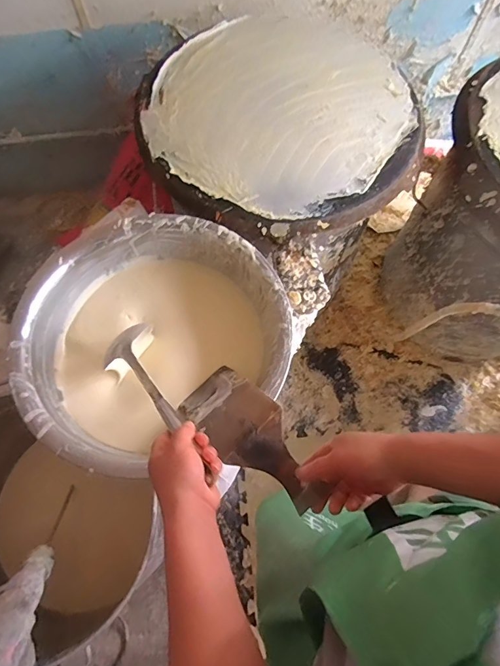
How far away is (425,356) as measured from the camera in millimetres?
1470

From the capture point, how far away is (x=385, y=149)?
871 mm

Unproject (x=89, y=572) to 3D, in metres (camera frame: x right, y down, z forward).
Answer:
(-0.437, 0.652, 1.113)

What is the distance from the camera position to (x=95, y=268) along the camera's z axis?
80.4cm

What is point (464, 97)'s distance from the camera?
96.0 centimetres

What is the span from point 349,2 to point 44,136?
112.3 centimetres

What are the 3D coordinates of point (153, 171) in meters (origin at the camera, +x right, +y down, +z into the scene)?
(-0.202, -0.338, 0.854)

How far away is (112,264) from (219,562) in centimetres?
60.9

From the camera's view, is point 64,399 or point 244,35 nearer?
point 64,399

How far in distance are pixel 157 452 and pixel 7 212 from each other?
1.619 metres

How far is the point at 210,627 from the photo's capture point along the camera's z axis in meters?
0.355

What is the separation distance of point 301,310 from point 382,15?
103.5 cm

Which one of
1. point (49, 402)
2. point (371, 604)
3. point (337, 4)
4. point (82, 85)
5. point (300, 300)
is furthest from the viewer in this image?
point (82, 85)

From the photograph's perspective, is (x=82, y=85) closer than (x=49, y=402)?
No

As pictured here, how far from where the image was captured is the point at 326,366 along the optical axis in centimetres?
149.4

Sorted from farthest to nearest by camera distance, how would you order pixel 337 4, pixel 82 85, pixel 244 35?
pixel 82 85 > pixel 337 4 > pixel 244 35

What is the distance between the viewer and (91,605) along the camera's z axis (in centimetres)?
107.5

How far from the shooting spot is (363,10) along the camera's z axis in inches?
47.91

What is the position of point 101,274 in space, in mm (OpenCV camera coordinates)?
(-298, -117, 820)

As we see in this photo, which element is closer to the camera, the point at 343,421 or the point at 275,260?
the point at 275,260

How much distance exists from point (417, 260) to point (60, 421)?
1063mm

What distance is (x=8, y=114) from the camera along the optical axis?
1.400m

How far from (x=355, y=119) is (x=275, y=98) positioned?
0.593ft
